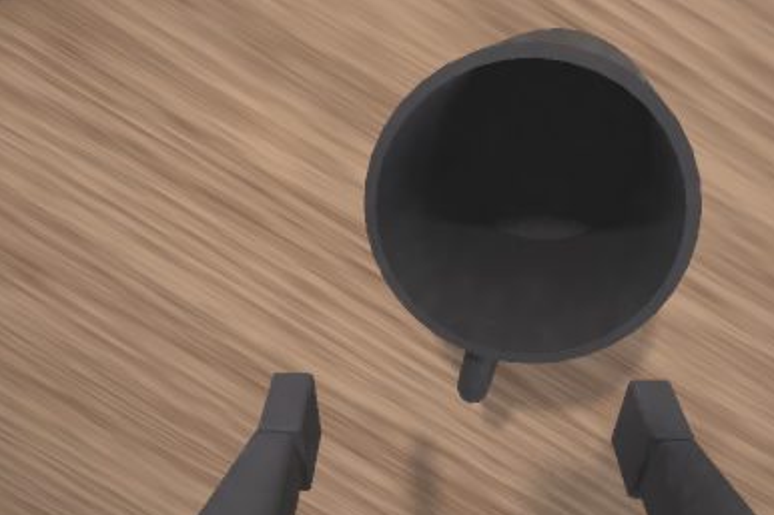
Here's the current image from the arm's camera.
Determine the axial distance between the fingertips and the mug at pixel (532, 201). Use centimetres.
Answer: 11.1 centimetres
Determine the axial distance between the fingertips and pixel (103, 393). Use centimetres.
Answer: 14.0 centimetres
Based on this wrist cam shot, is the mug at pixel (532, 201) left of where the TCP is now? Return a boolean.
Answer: false
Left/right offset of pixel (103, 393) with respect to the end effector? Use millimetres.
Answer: 188 millimetres to the left
